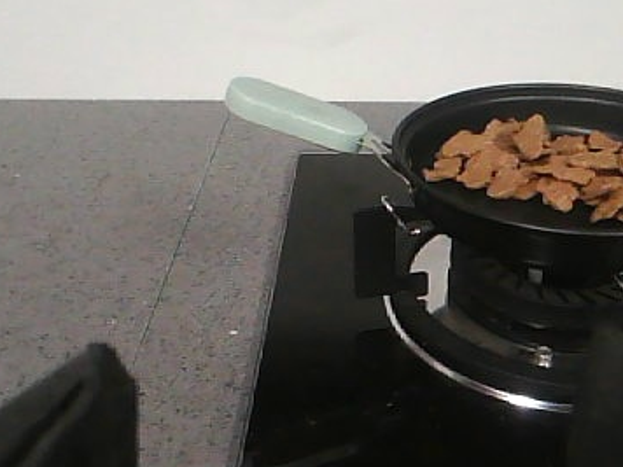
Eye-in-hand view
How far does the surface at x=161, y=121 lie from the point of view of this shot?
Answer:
66 cm
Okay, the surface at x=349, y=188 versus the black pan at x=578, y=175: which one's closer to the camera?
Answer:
the black pan at x=578, y=175
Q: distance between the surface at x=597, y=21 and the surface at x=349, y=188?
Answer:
25 cm
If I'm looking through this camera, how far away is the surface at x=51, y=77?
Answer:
69 cm
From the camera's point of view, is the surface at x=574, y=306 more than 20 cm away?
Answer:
yes
